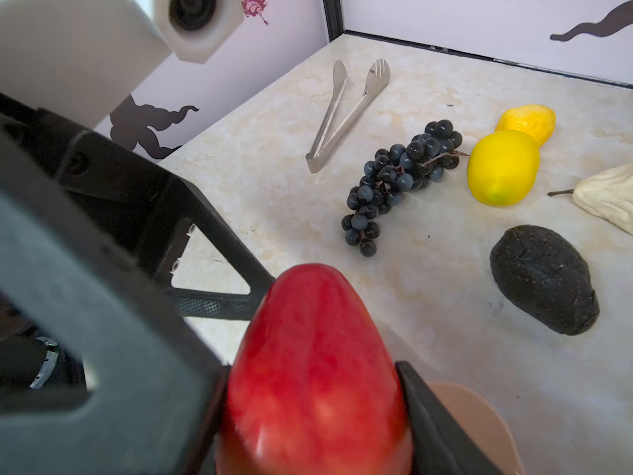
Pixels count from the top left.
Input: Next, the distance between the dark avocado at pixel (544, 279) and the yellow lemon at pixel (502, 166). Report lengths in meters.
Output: 0.108
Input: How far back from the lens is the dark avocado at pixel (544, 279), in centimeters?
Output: 19.8
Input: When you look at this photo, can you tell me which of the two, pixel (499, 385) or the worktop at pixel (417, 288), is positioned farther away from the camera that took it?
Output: worktop at pixel (417, 288)
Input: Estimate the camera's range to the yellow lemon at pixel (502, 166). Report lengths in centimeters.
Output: 25.3
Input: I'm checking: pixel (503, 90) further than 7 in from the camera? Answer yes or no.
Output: yes
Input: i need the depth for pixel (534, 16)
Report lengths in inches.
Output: 15.4
